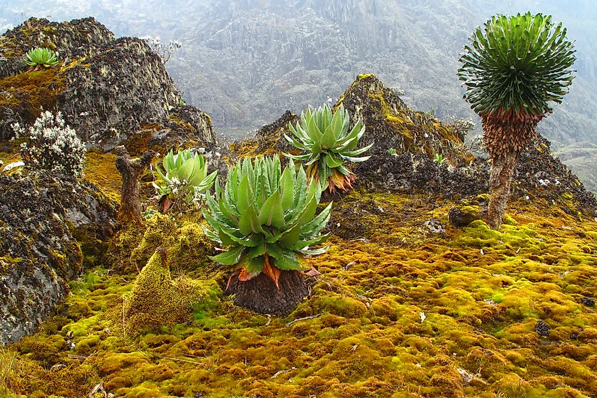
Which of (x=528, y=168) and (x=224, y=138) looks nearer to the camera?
(x=528, y=168)

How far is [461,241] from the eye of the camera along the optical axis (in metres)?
6.71

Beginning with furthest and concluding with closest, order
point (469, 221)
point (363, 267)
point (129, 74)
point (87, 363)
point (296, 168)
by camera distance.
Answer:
point (129, 74), point (296, 168), point (469, 221), point (363, 267), point (87, 363)

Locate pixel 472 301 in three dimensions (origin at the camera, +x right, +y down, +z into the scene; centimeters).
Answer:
(216, 127, 460)

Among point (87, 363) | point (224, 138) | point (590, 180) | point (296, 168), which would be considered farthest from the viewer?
point (590, 180)

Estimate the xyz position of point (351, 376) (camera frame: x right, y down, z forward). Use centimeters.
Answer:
(47, 158, 330)

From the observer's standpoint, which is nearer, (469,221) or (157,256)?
(157,256)

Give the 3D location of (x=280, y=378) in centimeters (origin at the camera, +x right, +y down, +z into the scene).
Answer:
(-16, 161, 332)

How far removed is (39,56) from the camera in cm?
1411

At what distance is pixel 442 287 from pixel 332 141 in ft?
13.0

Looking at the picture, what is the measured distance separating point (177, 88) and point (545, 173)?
16589 millimetres

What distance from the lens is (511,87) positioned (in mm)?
6328

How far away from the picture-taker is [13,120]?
12.2 m

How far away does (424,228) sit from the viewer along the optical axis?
721 cm

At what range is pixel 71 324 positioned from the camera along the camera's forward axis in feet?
13.4

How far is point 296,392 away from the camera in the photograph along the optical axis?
3.05 m

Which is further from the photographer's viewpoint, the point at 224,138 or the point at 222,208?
the point at 224,138

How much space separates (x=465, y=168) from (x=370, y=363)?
27.3 ft

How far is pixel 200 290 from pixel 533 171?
9.79 meters

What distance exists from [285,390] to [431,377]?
1.25m

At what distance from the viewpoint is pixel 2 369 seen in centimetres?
289

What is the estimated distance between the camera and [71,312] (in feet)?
14.3

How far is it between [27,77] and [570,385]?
57.5 ft
